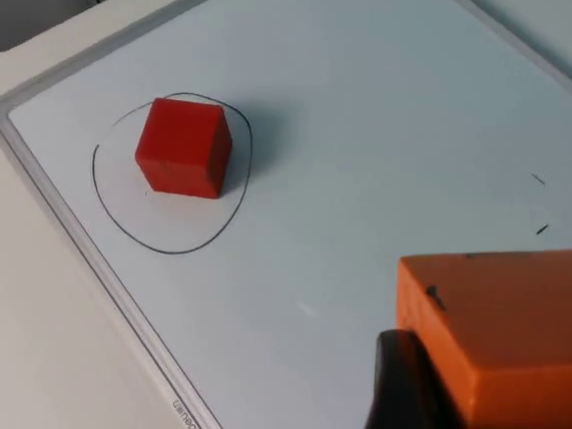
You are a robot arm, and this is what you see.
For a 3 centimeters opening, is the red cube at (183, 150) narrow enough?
no

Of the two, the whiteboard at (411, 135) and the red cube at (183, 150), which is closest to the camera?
the red cube

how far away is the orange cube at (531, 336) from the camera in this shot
about 10.0 centimeters

